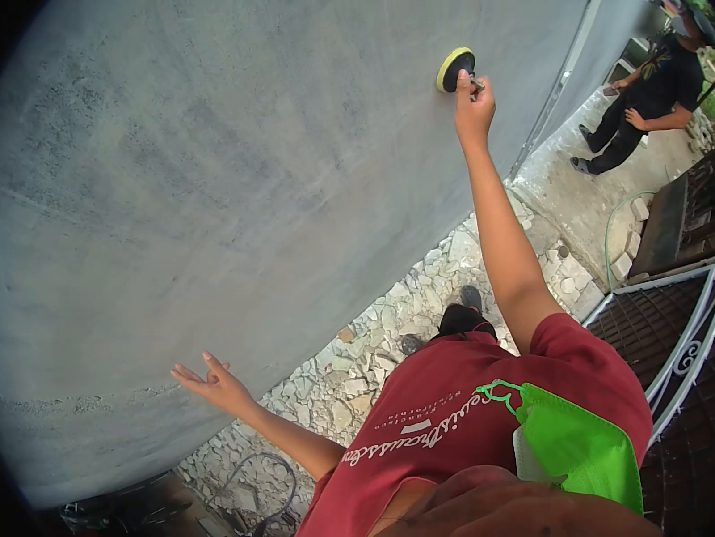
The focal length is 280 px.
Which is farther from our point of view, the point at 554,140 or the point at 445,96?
the point at 554,140

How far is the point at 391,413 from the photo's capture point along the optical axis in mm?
335

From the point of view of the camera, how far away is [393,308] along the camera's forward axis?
155.4cm

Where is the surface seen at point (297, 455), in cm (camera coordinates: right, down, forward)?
(-11.3, 33.1, 39.8)

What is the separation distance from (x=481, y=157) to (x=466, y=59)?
176mm

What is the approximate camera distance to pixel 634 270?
1.107 metres

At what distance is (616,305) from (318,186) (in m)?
1.720

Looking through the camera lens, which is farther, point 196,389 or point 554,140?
point 554,140

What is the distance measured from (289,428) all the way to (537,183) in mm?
1809

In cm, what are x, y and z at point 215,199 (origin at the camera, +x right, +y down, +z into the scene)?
(-17.0, -8.0, 28.8)

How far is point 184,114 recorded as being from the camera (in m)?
0.178

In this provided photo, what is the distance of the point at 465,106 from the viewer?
1.175ft

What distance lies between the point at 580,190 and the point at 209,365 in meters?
2.124

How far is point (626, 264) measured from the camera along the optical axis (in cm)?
116.9

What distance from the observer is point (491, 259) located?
1.349ft

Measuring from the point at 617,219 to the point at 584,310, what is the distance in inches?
29.85

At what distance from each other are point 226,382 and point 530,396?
17.21 inches

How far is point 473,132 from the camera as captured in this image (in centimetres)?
37.2

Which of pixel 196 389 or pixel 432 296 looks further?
pixel 432 296

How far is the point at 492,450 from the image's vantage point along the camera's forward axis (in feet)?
0.583

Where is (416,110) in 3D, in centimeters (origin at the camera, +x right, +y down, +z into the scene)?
(9.6, -26.9, 40.3)
